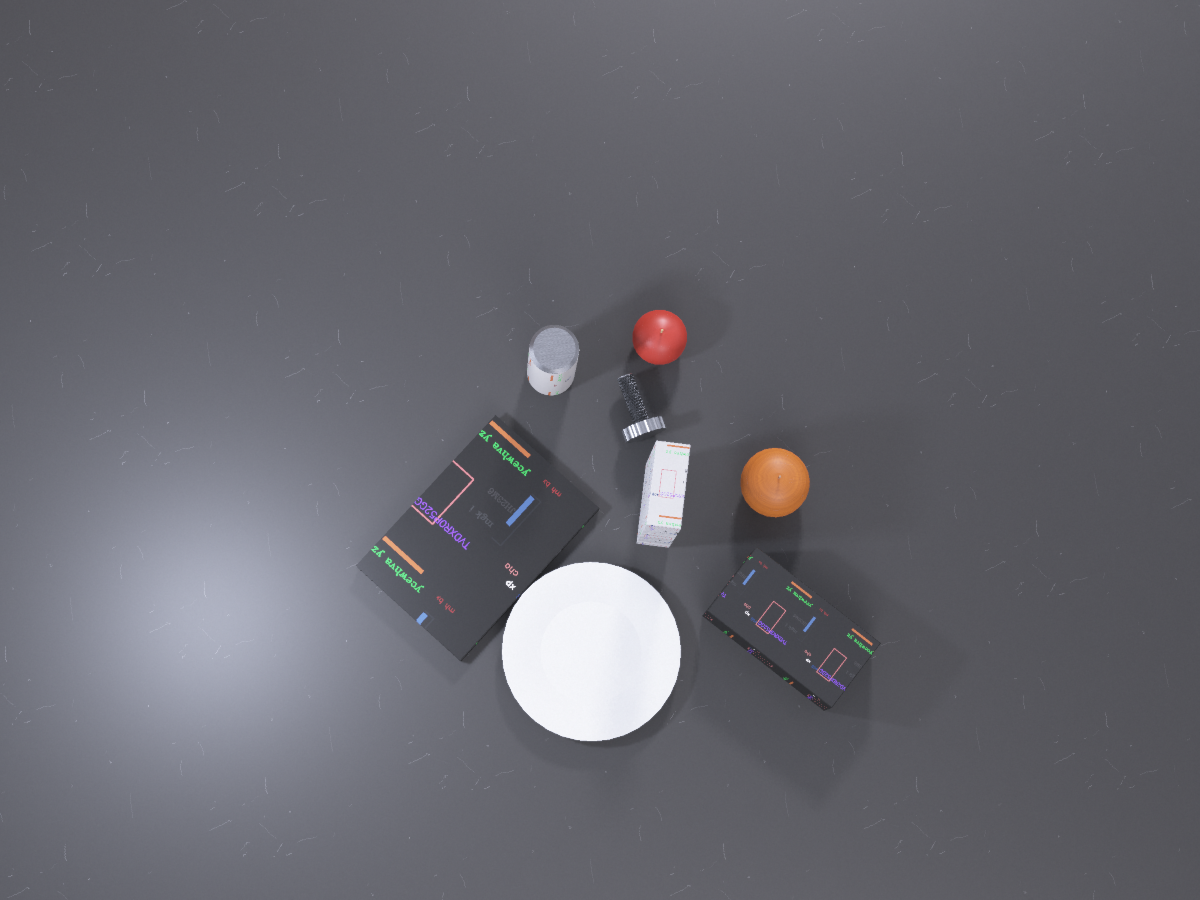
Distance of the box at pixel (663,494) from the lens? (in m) About 2.47m.
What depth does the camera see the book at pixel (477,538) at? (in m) About 2.60m.
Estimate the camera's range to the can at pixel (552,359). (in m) About 2.52m.
